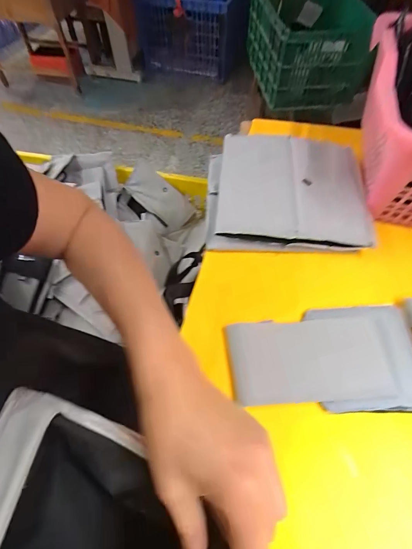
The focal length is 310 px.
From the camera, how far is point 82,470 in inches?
11.31

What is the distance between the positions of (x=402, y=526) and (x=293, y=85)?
140.2cm

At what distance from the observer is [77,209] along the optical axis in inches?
11.94

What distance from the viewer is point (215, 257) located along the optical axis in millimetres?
463

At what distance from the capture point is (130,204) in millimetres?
971

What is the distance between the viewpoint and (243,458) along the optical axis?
178mm

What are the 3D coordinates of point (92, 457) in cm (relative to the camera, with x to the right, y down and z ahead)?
(-8.6, 14.0, 23.3)

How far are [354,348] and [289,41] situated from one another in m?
1.185

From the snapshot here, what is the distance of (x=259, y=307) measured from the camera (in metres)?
0.489

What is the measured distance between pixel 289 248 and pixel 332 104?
1.196 m

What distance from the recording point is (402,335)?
37.9 cm

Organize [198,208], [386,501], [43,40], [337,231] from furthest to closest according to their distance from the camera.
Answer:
[43,40], [198,208], [337,231], [386,501]

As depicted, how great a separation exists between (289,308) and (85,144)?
1.655m

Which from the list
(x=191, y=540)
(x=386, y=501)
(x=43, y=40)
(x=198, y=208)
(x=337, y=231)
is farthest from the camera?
(x=43, y=40)

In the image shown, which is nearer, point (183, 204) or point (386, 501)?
point (386, 501)

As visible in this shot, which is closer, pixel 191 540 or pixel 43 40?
pixel 191 540

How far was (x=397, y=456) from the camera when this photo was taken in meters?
0.330

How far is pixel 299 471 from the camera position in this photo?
1.146 feet

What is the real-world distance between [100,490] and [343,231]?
1.389 ft

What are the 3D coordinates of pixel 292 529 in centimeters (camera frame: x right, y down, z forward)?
(9.5, 27.9, 33.5)

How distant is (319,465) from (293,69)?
1.335 meters

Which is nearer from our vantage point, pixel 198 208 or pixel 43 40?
pixel 198 208

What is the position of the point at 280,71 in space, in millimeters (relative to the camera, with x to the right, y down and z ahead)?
(291, -793, 1196)
